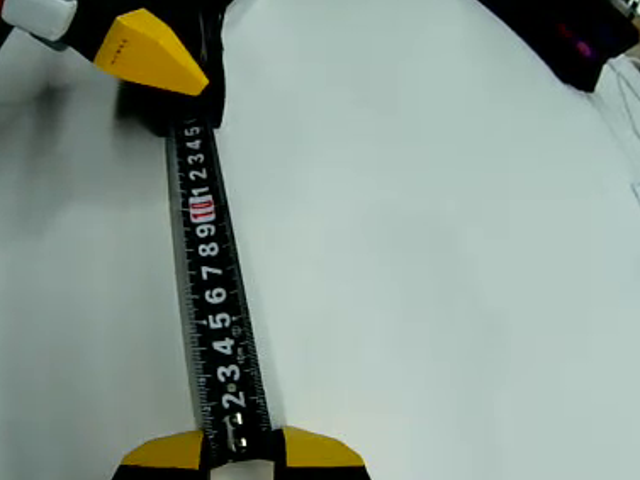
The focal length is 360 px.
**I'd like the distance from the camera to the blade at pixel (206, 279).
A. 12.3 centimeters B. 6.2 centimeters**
A.

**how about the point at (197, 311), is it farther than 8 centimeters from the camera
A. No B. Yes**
B.

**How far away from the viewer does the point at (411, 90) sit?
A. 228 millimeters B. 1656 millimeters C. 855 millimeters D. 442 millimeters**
A.

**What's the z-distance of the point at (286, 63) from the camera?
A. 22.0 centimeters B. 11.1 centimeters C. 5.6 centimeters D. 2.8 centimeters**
A.

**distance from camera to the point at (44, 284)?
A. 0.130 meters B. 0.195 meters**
A.

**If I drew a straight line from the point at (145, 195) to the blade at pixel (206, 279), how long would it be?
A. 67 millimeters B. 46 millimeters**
A.

